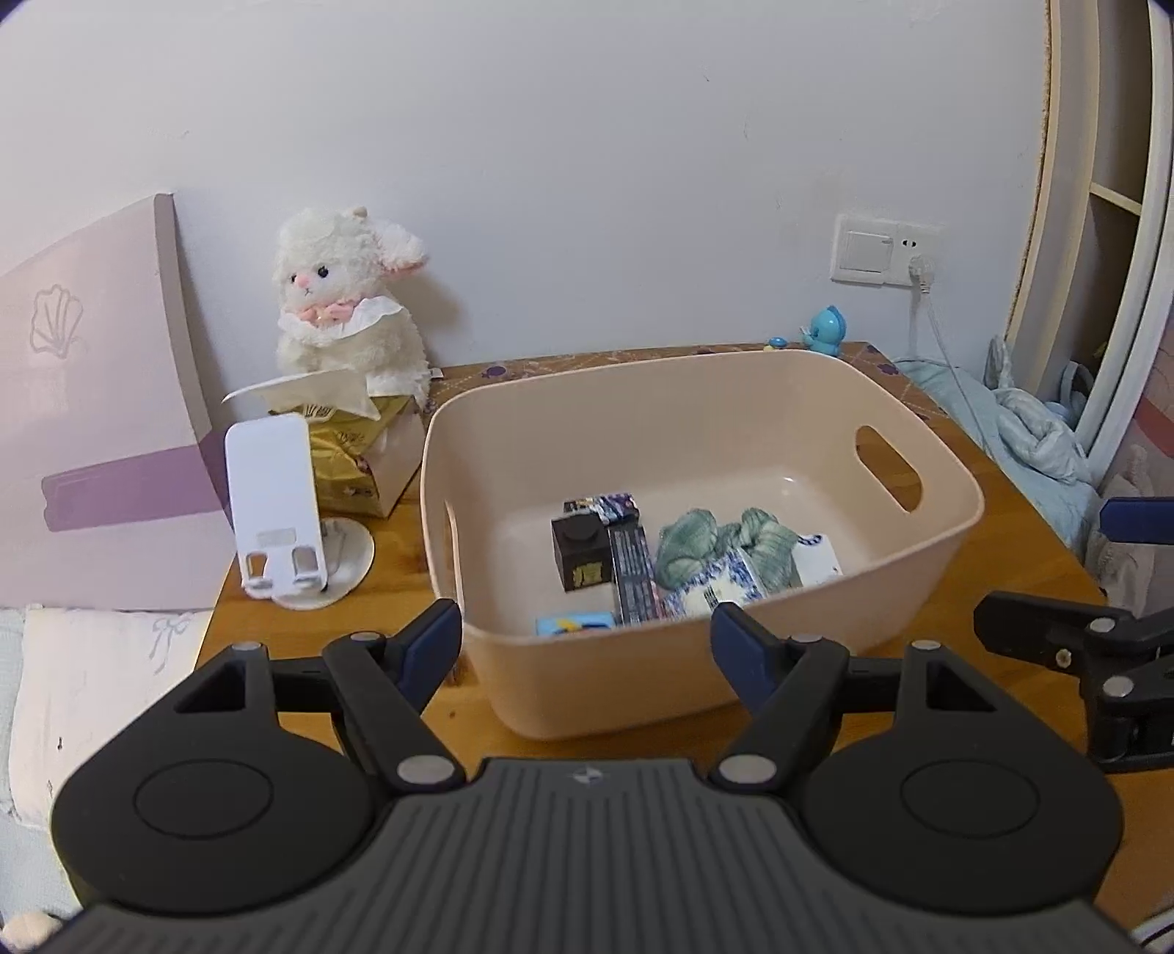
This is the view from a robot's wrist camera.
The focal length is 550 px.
(1) Does a tool sliding straight from the white plush lamb to the white card at (x=819, y=558) move toward the image's left edge?
A. yes B. no
Solution: B. no
(2) With x growing to the right, is centre_x minus the gold tissue box at (x=353, y=448)'s x greater than zero?
A. yes B. no
Solution: A. yes
(3) Starting from the middle of the photo, should the arm slide right or left to avoid the gold tissue box at (x=353, y=448)?
A. left B. right
Solution: B. right
(4) Imagine showing someone this image flipped left-to-right; which object would they see farther right, the white card at (x=819, y=558) or the white plush lamb?
A. the white card B. the white plush lamb
Solution: B. the white plush lamb
